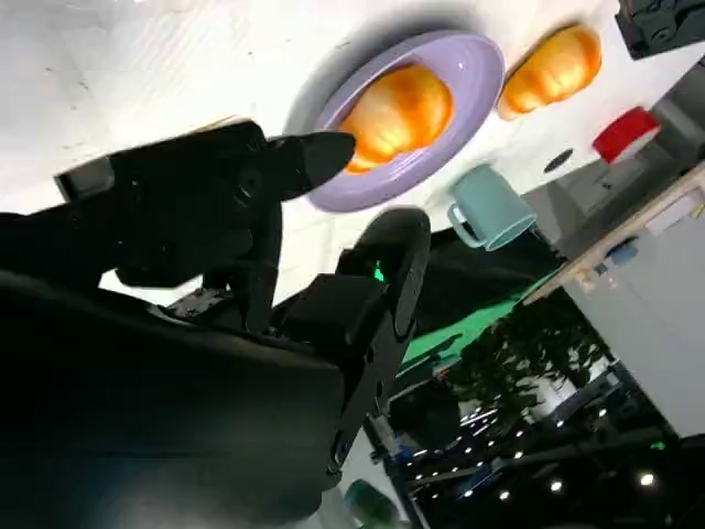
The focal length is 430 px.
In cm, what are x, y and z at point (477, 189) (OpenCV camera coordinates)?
(16.2, -10.4, 56.2)

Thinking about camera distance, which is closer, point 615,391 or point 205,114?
point 205,114

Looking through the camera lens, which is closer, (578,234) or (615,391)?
(578,234)

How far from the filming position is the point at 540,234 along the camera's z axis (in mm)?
1176

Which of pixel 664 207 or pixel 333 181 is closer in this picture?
pixel 333 181

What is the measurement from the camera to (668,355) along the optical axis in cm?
203.9

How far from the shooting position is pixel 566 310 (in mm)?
3572

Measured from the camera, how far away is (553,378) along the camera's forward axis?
363.9 centimetres

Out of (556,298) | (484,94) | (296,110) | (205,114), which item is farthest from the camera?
(556,298)

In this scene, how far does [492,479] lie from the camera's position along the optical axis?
4.55 meters

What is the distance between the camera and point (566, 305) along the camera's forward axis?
11.725 feet

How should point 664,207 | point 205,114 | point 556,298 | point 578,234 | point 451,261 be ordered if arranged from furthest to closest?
point 556,298 → point 578,234 → point 664,207 → point 451,261 → point 205,114

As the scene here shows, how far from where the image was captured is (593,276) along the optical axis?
2024 millimetres

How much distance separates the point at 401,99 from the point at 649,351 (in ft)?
7.73

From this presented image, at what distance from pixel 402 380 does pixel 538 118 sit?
103.5 centimetres

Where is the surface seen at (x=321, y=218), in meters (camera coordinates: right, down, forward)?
(-0.034, -0.054, 0.465)

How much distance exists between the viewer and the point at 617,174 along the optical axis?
1662 millimetres

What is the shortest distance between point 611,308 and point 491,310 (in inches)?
54.42

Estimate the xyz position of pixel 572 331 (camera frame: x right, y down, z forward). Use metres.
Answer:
(1.799, 0.512, 3.528)

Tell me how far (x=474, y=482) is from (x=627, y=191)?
3.96 metres

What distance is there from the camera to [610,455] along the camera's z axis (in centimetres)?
405.0

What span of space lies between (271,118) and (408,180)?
0.604 feet

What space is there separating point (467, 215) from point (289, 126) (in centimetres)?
32.8
